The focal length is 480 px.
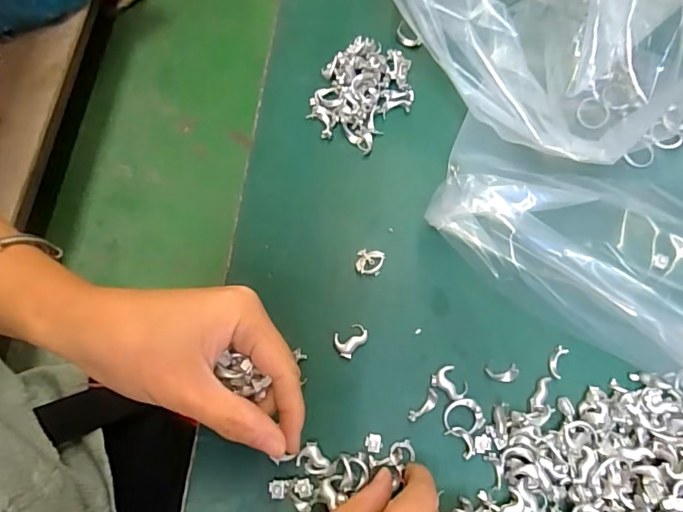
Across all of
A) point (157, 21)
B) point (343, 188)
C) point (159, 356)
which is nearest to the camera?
point (159, 356)

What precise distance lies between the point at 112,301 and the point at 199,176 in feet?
3.118

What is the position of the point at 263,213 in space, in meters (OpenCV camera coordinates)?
(-0.049, -0.027, 0.309)

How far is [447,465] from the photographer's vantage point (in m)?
0.264

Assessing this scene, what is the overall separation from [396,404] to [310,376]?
0.169 ft

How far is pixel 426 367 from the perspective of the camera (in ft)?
0.914

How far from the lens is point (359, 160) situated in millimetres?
317

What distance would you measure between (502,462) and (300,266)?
16.0 centimetres

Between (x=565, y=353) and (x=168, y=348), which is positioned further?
(x=565, y=353)

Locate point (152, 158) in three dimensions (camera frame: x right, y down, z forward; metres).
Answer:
(-0.429, -0.223, 1.130)

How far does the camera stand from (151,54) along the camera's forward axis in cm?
115.4

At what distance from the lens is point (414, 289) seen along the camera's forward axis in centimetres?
29.2

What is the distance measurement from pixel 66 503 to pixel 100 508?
0.067 meters

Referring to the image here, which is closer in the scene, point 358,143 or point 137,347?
point 137,347

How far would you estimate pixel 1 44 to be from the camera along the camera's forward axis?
953 millimetres

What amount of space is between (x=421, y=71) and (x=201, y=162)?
0.881 m

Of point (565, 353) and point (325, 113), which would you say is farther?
point (325, 113)

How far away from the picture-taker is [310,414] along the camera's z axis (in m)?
0.272

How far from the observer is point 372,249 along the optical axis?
29.9 cm

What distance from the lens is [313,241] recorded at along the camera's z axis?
30.2 cm

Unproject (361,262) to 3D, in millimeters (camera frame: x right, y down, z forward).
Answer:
(13, 4, 295)

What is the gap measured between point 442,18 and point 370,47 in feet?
0.185

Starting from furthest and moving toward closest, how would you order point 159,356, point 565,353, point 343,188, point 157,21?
point 157,21 > point 343,188 > point 565,353 > point 159,356
